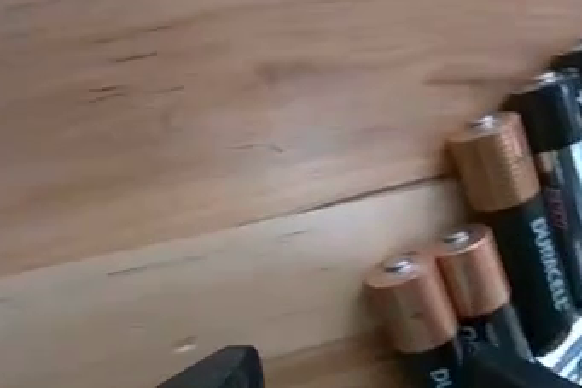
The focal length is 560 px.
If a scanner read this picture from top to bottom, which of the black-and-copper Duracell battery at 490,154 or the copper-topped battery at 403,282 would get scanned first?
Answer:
the black-and-copper Duracell battery
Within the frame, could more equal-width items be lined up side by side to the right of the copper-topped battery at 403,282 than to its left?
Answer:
no
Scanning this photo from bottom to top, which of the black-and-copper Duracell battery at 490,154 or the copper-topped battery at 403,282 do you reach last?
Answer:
the black-and-copper Duracell battery
